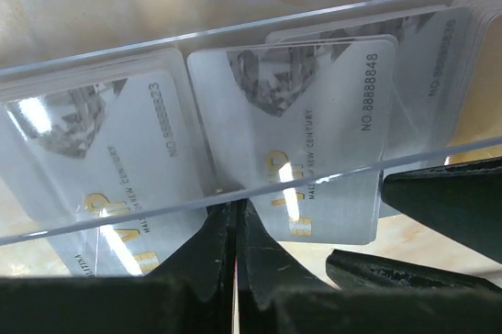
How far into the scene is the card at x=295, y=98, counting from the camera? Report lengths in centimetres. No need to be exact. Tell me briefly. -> About 11 cm.
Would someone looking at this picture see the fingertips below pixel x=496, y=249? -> No.
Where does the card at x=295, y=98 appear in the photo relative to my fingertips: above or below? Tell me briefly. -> In the photo, the card at x=295, y=98 is above the fingertips.
